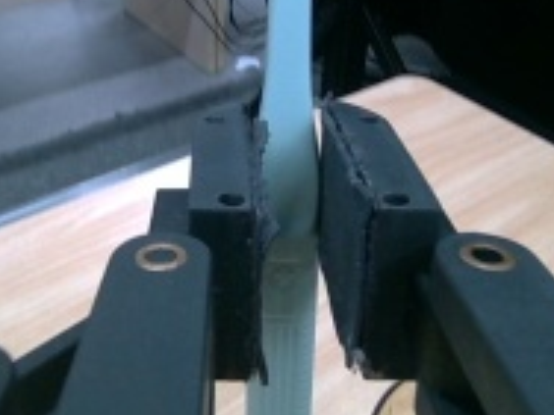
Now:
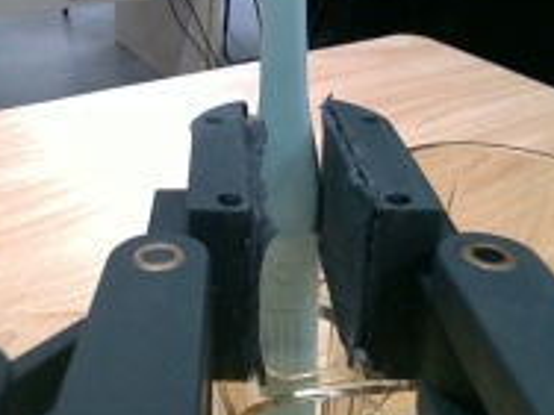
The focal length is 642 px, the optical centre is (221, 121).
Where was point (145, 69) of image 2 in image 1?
[155, 39]
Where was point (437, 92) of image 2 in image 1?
[435, 153]
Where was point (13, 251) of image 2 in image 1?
hidden
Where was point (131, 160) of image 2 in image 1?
hidden
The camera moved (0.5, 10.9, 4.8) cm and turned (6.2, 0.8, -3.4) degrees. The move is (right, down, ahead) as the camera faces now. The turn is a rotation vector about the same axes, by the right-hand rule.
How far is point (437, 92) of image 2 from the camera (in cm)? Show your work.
Match in image 1: (435, 153)
Lens distortion: small
With the camera's turn undone = (435, 153) rotated by (-6.2, -0.8, 3.4) degrees = (423, 236)
Disparity in y = 236 - 92 = 144 px
Pixels from centre = 236 - 121 = 115 px
Depth = (focal length × move down - pixels from centre × move ahead) / disparity = (642 × 10.9 - 115 × 4.8) / 144 = (6997.8 - 552) / 144 = 6445.8 / 144 = 44.8 cm
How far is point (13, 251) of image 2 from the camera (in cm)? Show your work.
Match in image 1: hidden, so can't triangulate
Depth by eye ≈ 27.6 cm
